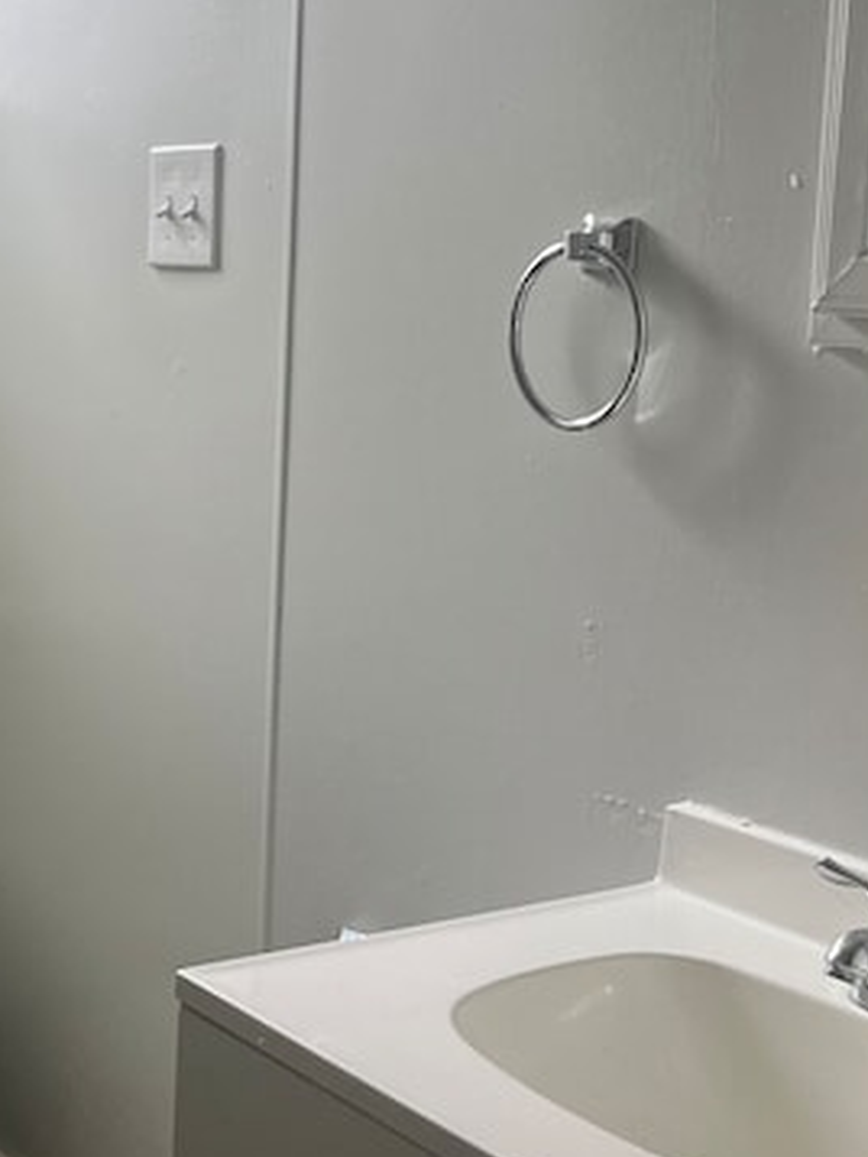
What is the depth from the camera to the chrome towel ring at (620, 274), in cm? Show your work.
Edge pixels: (583, 219), (593, 432)
Physical size across the view: about 17.5 cm
Size in pixels = sqrt((593 - 583)^2 + (432 - 219)^2) = 213 px
Focal length: about 2100 px
Depth = focal length * physical size / size in pixels = 2100 * 17.5 / 213 = 172.5 cm
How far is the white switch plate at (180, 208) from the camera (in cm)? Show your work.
Edge pixels: (187, 144), (184, 273)
Physical size across the view: about 14.1 cm
Size in pixels = sqrt((187 - 184)^2 + (273 - 144)^2) = 129 px
Depth = focal length * physical size / size in pixels = 2100 * 14.1 / 129 = 229.5 cm
